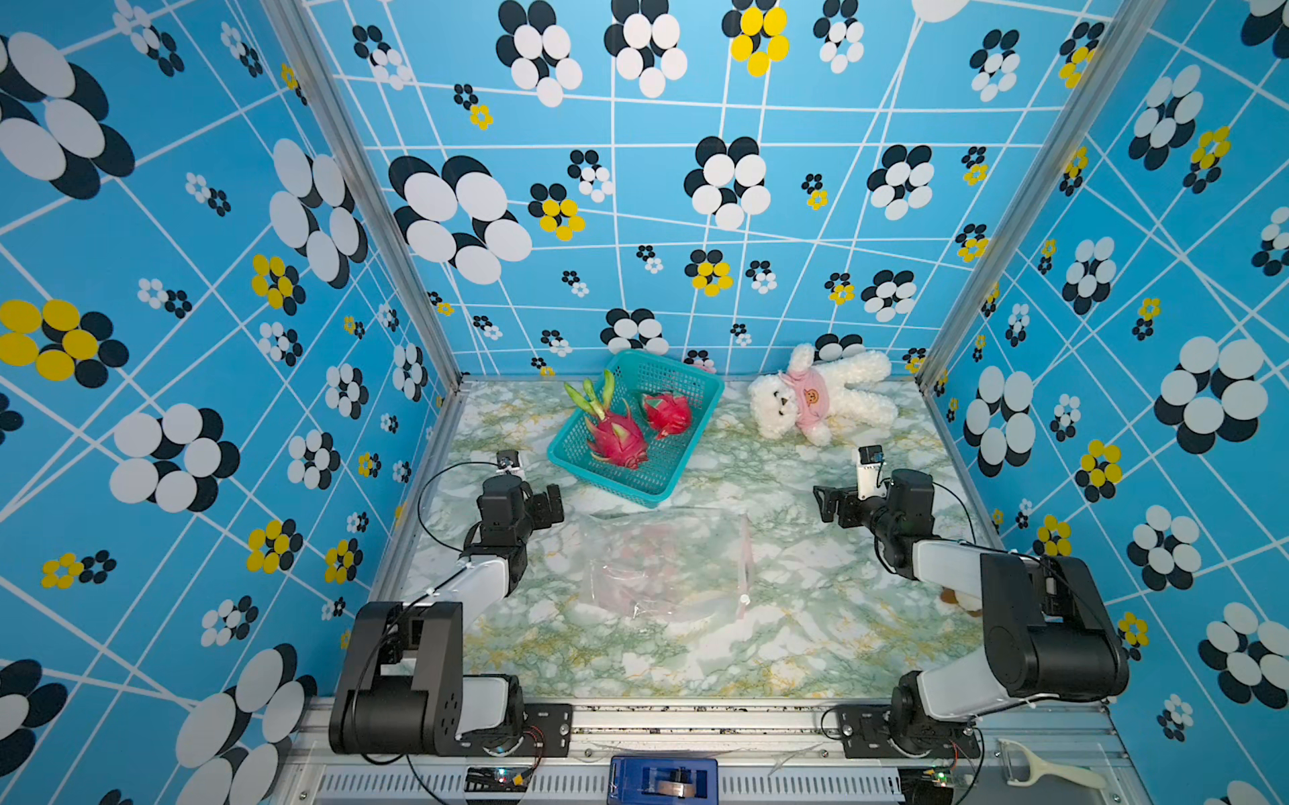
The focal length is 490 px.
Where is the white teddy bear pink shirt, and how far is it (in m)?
(812, 392), 1.078 m
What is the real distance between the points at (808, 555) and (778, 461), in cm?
21.9
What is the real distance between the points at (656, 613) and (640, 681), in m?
0.107
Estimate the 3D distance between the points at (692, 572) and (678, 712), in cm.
22.8
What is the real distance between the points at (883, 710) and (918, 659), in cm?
11.2
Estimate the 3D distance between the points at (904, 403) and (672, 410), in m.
0.571
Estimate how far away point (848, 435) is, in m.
1.131
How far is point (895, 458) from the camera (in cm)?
107.9
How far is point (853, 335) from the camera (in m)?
1.175
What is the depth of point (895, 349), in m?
1.193
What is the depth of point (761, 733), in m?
0.767
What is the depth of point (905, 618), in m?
0.857
